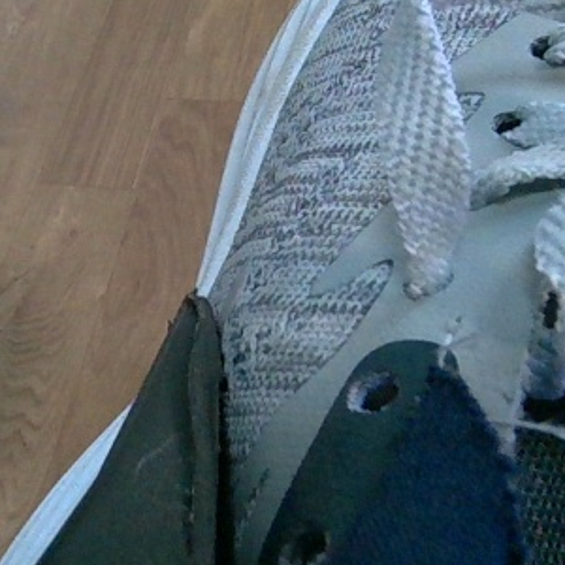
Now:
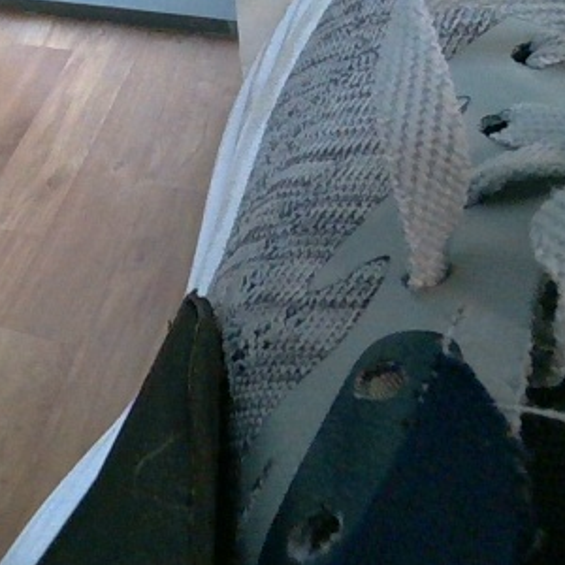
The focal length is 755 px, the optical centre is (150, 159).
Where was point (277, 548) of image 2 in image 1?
on the gripper
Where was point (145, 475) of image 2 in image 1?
on the gripper
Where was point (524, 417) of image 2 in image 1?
on the gripper
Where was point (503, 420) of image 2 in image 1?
on the gripper
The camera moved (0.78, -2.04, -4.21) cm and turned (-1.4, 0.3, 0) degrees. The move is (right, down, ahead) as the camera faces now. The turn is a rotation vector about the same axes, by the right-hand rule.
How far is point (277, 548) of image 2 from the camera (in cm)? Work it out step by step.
In image 1: it moves with the camera, so can't triangulate
Estimated depth ≈ 6.2 cm
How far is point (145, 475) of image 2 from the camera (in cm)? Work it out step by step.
In image 1: it moves with the camera, so can't triangulate
Estimated depth ≈ 6.7 cm
